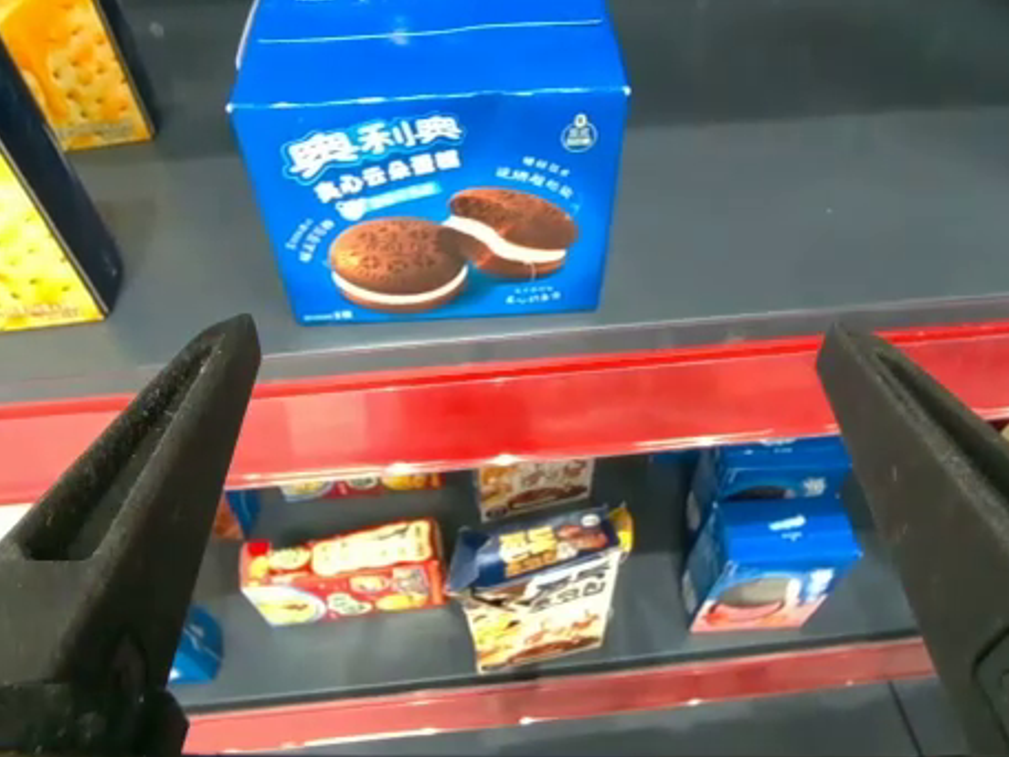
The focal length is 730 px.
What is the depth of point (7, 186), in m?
0.230
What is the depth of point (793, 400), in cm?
27.3
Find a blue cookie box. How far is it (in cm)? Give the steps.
Pixel: (433, 87)
Edge pixels: (242, 153), (622, 143)
Size in the image = √((622 − 242)² + (153 − 143)²) = 380 px
Real size ≈ 11.3 cm
Distance from the camera = focal length × real size ÷ size in the image = 730 × 11.3 ÷ 380 = 21.7 cm
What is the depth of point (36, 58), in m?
0.307
